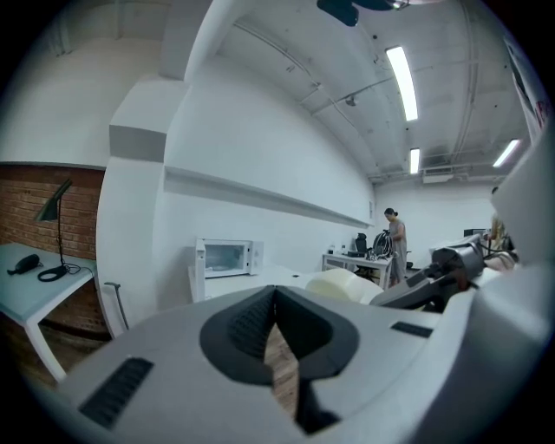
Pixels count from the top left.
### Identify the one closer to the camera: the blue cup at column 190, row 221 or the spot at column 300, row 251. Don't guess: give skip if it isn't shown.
skip

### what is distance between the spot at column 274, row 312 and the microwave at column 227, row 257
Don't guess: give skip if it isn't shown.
Taking depth into account, the spot at column 274, row 312 and the microwave at column 227, row 257 are 1.04 metres apart.

